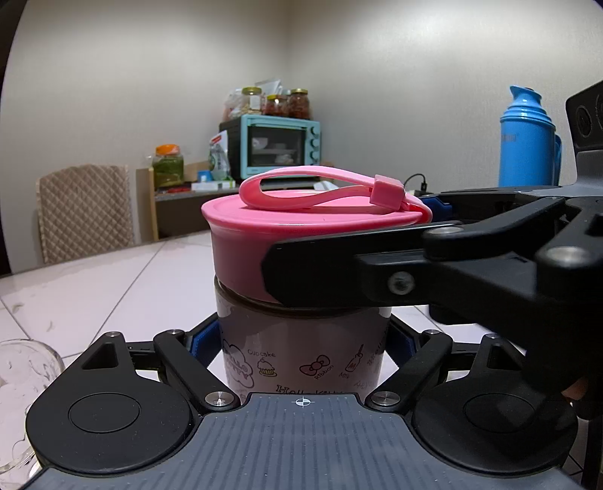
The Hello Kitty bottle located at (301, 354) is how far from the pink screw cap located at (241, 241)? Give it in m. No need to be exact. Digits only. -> 0.04
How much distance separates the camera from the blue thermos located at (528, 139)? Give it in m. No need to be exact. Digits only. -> 0.36
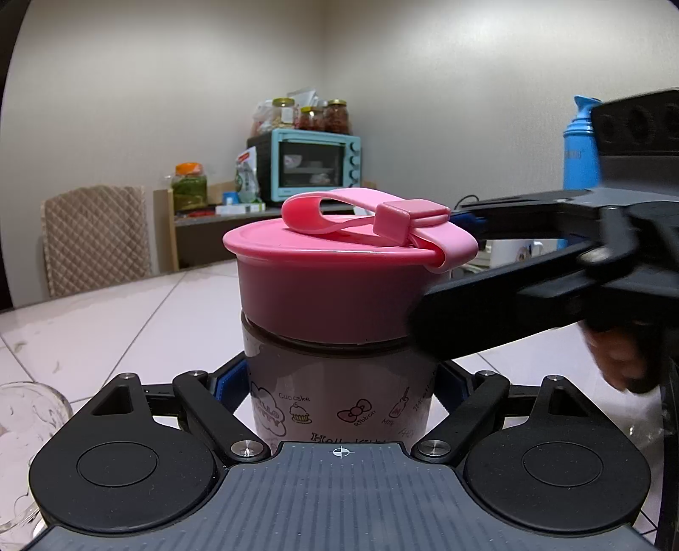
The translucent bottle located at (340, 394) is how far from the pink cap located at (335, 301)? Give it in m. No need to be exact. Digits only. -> 0.03
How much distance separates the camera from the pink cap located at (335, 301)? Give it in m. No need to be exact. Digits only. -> 0.08
